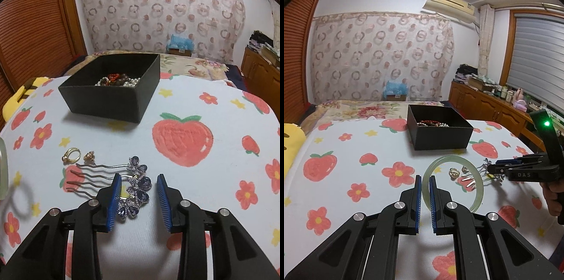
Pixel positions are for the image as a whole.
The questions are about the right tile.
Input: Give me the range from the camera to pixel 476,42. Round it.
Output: 184 centimeters
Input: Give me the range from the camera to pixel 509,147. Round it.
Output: 35 centimeters
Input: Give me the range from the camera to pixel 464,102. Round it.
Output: 196 centimeters
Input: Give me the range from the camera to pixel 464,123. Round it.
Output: 31 centimeters
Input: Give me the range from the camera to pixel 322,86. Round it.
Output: 150 centimeters
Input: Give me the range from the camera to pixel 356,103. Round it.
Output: 121 centimeters
